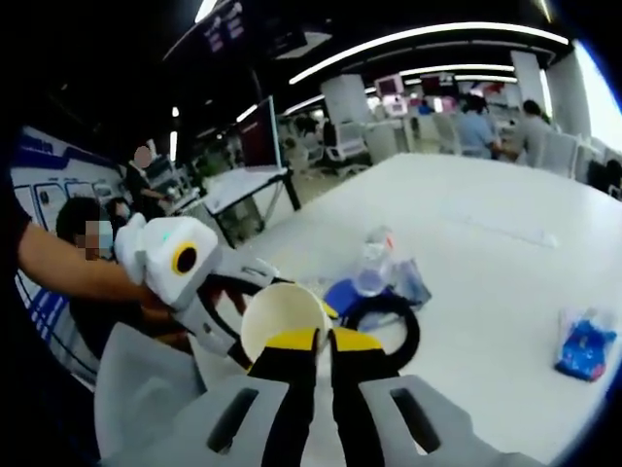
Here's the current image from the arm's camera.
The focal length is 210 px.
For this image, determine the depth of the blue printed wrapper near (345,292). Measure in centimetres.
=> I'd estimate 31.6 cm.
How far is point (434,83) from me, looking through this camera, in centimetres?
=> 210.5 cm from the camera.
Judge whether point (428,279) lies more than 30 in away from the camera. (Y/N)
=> N.
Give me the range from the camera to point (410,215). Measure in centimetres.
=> The camera is 47.0 cm from point (410,215).
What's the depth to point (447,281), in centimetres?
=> Around 27.9 cm.
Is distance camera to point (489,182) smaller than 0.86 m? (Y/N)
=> Y.
